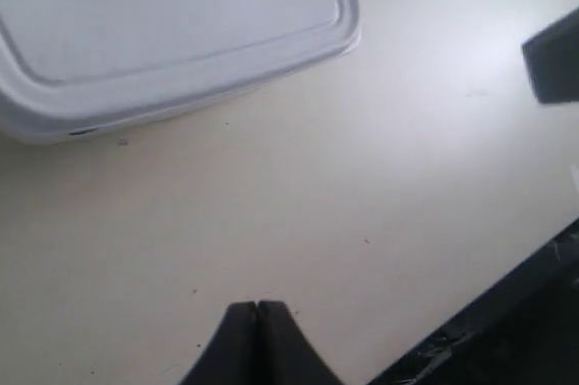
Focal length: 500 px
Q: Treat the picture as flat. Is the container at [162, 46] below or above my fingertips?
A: above
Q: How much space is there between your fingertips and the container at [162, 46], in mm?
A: 135 millimetres
